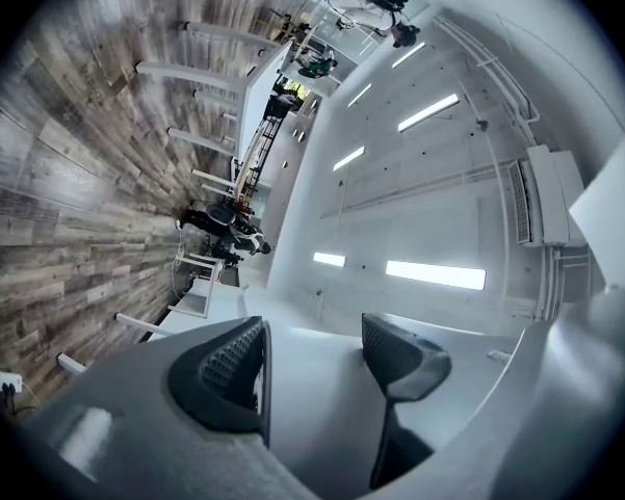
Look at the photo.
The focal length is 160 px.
<question>How far into the scene is pixel (343,300), counting from the camera, in m? Roughly is fine. Number only.</question>
<answer>3.2</answer>
<question>How much more distant from the viewpoint is pixel (426,145) than pixel (445,311), in m? Roughly is fine. Number only.</question>
<answer>0.8</answer>
<question>Find the distance between pixel (288,229) and the camera. Measure in m. Roughly is fine. Number only.</question>
<answer>4.6</answer>
<question>what is distance of pixel (227,158) to the camera
Measure in m. Roughly is fine. Number only.</question>
<answer>3.2</answer>
<question>please estimate depth for pixel (413,116)
Measure in m. Roughly is fine. Number only.</question>
<answer>1.8</answer>
<question>So how far away from us is pixel (174,217) in this picture, in m? Roughly is fine. Number only.</question>
<answer>1.6</answer>
